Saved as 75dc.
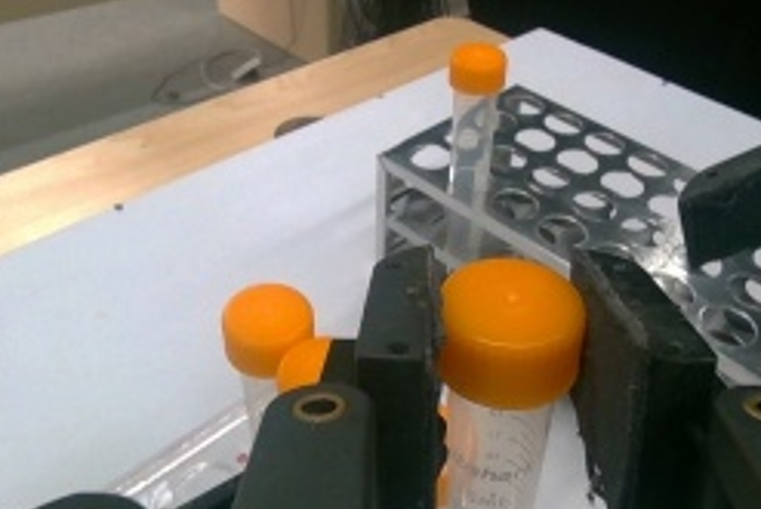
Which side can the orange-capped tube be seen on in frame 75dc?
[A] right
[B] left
A
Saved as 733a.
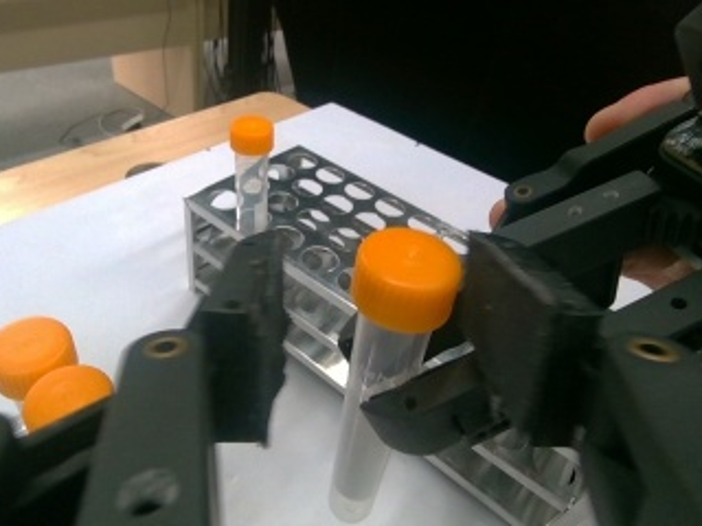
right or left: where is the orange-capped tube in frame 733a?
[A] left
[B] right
A
